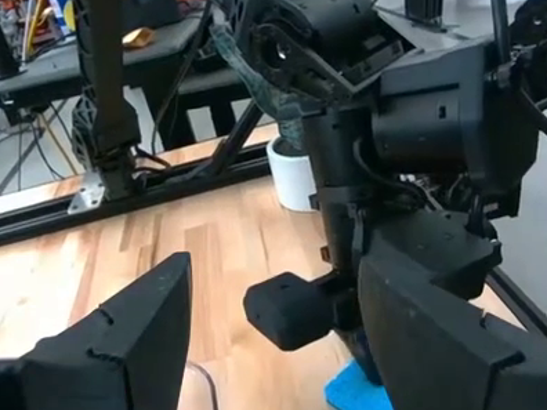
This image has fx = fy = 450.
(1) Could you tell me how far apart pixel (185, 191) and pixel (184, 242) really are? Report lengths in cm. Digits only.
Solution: 10.0
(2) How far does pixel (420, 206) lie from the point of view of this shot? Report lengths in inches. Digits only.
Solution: 10.9
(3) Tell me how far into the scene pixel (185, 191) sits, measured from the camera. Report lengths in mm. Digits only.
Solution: 627
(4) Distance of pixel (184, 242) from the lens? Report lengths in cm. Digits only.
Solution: 55.4
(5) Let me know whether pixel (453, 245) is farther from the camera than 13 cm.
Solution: Yes
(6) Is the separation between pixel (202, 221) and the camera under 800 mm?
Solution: Yes
